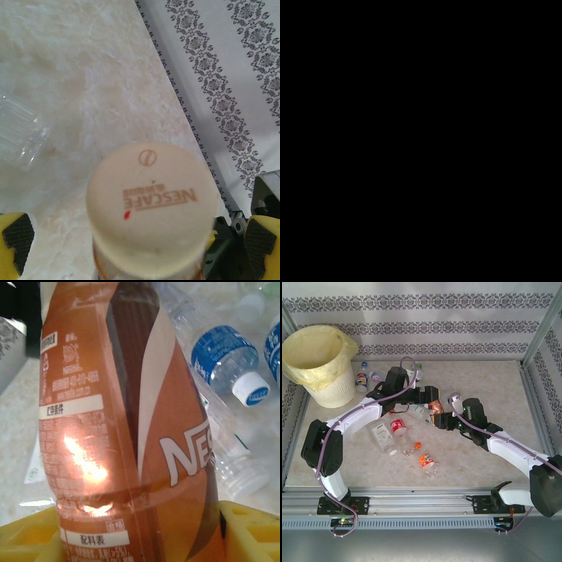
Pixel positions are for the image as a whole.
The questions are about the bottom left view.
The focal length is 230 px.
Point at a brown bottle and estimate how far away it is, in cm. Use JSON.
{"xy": [113, 398], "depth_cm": 5.7}
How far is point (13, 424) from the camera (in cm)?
49.1
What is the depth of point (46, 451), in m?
0.063
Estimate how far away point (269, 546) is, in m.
0.059
